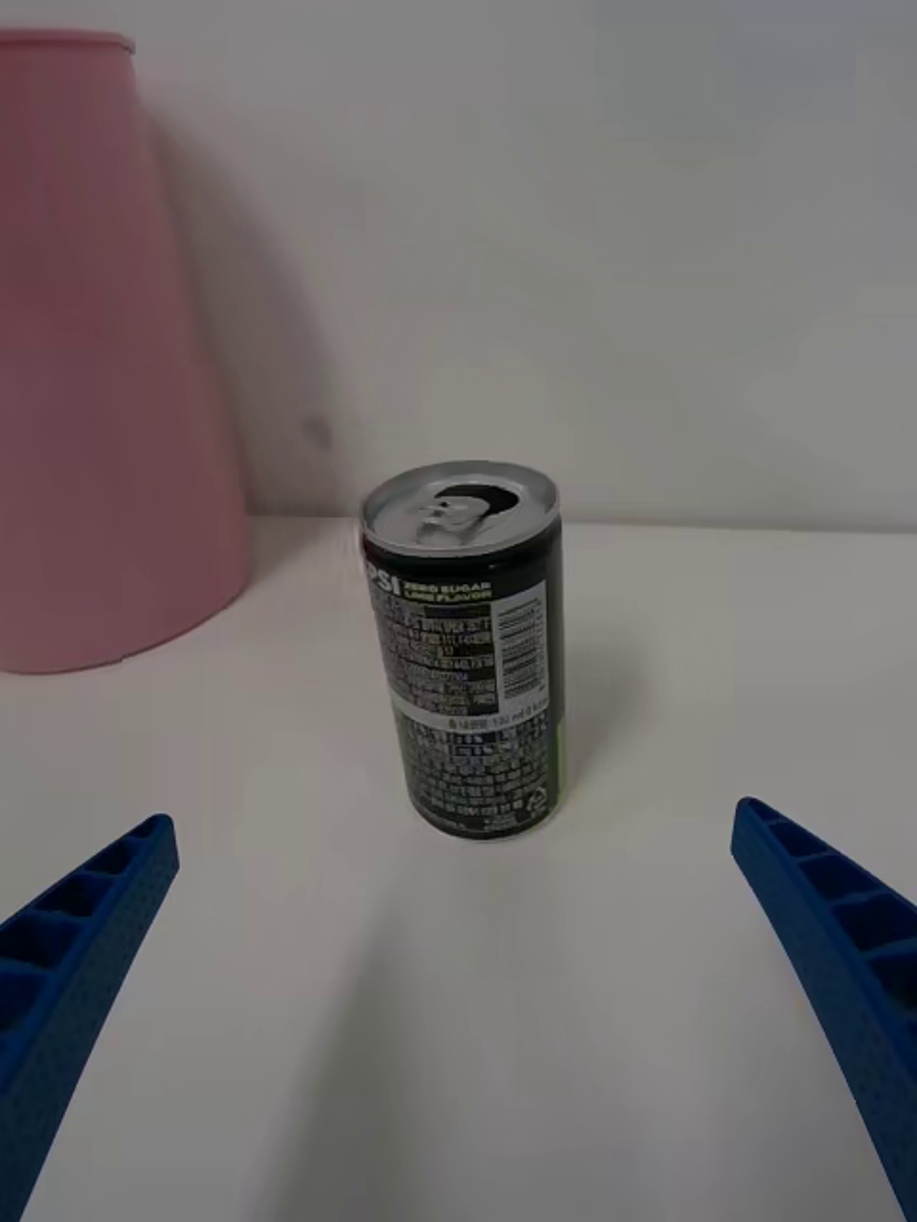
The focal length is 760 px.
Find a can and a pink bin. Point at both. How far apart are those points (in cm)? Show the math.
Can: at (461, 653), depth ≈ 19.1 cm
Pink bin: at (104, 354), depth ≈ 28.0 cm
Difference in the image plane ≈ 17.1 cm
Depth difference = 28.0 - 19.1 = 8.9 cm
Straight-line distance = sqrt(difference in the image plane^2 + depth difference^2) = sqrt(17.1^2 + 8.9^2) = 19.3 cm
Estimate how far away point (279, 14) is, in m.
0.31
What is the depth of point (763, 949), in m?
0.19
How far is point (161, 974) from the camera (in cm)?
20.3
